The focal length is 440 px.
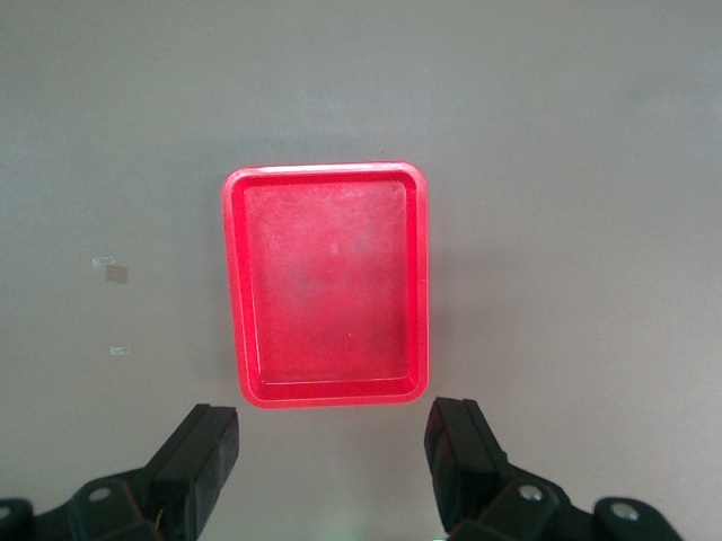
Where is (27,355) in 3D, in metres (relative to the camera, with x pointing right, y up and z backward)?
(-0.487, -0.121, -0.626)

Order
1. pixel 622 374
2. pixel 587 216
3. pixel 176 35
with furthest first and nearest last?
pixel 622 374, pixel 587 216, pixel 176 35

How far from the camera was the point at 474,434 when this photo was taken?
7.70 inches

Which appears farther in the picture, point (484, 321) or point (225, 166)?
point (484, 321)

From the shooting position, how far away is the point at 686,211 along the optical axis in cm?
60.2

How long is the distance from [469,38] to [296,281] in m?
0.392

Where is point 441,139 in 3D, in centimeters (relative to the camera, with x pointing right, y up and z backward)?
(10.4, 17.7, -58.0)

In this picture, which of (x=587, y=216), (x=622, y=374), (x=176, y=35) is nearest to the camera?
(x=176, y=35)

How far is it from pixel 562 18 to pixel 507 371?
1.583 ft

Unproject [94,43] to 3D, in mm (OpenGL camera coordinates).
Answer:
(-344, 293, -552)

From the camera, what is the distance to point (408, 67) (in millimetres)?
563

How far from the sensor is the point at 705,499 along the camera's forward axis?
27.12 inches

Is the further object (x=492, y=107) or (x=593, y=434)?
(x=593, y=434)

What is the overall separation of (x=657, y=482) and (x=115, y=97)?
97.3 centimetres

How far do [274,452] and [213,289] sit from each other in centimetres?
26.6

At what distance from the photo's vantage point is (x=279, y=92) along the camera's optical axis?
0.566 m

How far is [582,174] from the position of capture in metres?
0.591

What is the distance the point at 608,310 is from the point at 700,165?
0.757 feet

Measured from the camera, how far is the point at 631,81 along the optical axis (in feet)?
1.868

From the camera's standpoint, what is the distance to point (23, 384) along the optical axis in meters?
0.634

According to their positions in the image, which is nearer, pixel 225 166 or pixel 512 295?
pixel 225 166

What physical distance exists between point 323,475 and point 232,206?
42.5 cm

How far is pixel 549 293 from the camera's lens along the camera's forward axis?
0.621 m
